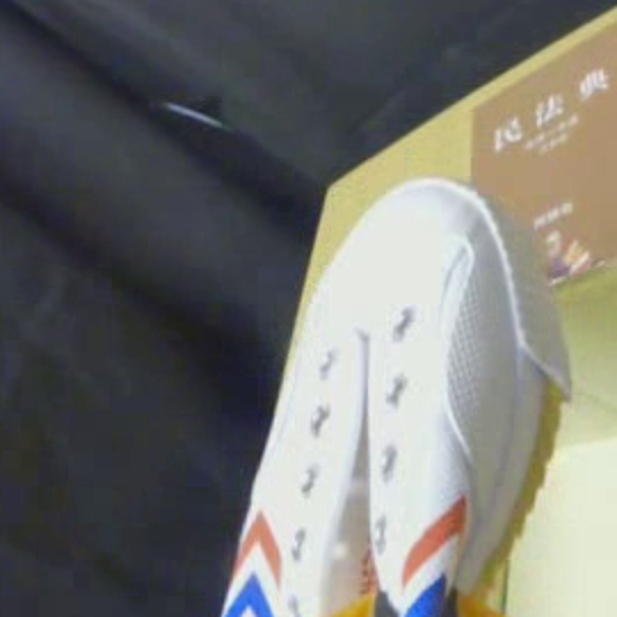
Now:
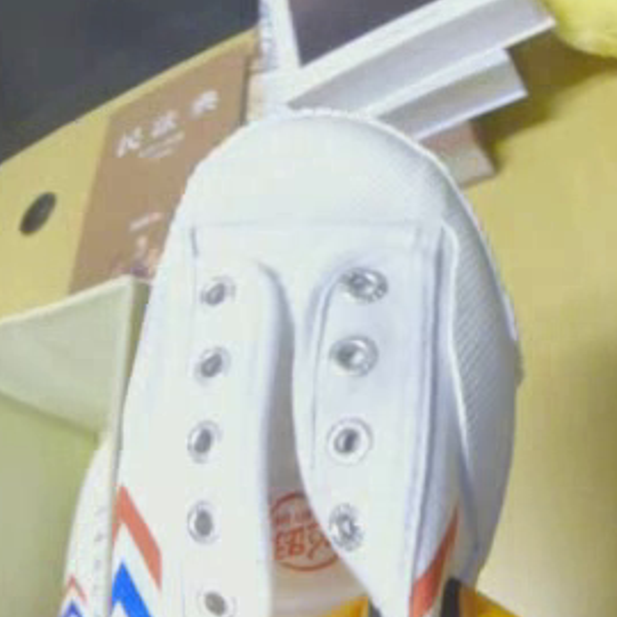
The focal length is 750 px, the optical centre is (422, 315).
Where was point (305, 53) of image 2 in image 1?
out of view
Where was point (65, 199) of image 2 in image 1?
hidden
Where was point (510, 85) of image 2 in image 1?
out of view
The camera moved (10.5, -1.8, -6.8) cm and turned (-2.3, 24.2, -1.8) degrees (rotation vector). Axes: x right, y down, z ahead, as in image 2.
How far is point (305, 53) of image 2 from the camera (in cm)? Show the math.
Same point in image 1: out of view, so can't triangulate
Depth by eye ≈ 45.6 cm
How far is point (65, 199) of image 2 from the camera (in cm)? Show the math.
Same point in image 1: hidden, so can't triangulate
Depth by eye ≈ 73.1 cm
